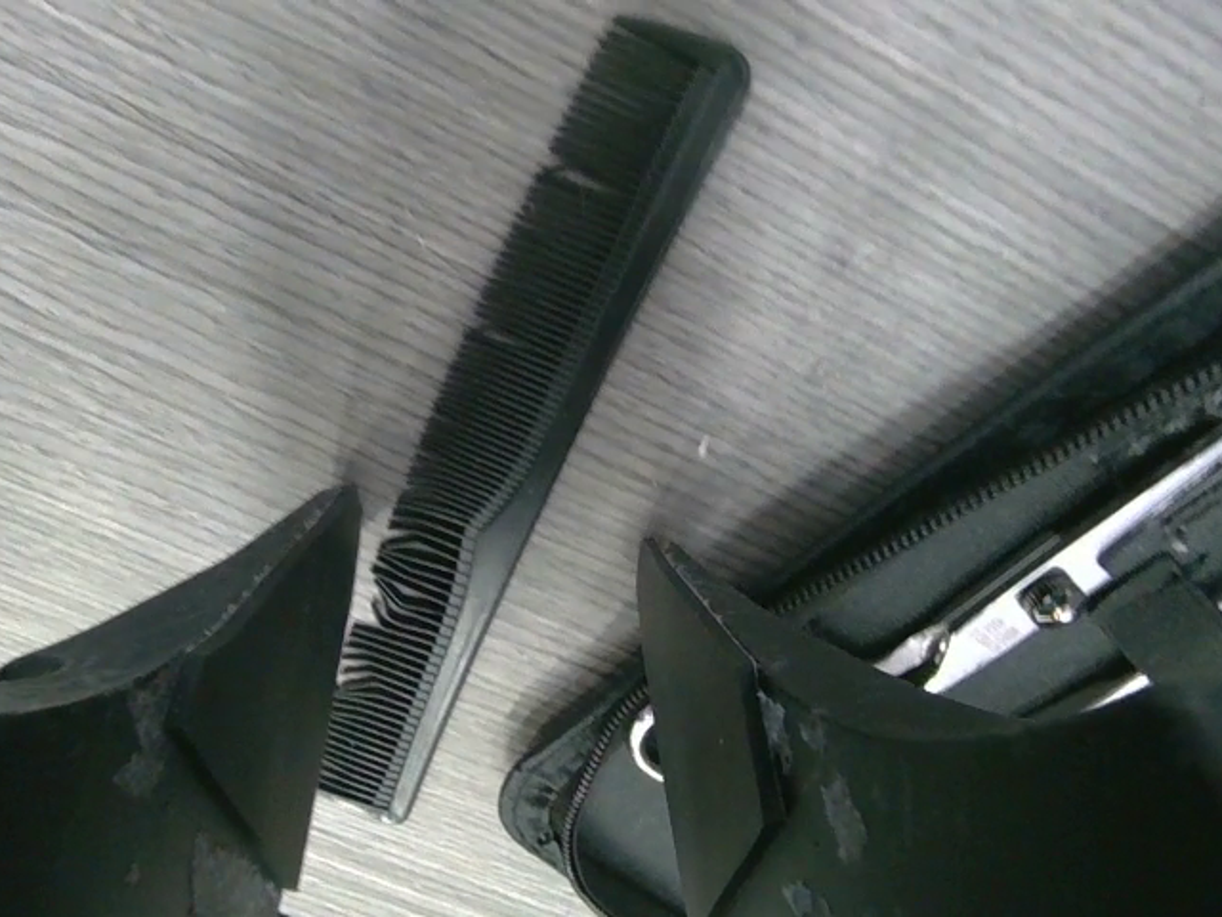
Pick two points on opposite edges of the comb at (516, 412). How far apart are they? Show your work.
True size ~ 2.4 cm
Edges: (445, 379), (573, 439)
Size in pixels = sqrt((573 - 445)**2 + (439 - 379)**2) = 141 px
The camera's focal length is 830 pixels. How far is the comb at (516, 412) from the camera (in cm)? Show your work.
Distance from the camera = focal length * true size / size in pixels = 830 * 2.4 / 141 = 14.1 cm
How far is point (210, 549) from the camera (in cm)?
16.0
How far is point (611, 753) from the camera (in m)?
0.163
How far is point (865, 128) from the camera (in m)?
0.113
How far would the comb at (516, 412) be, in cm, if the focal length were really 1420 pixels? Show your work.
Distance from the camera = focal length * true size / size in pixels = 1420 * 2.4 / 141 = 24.2 cm
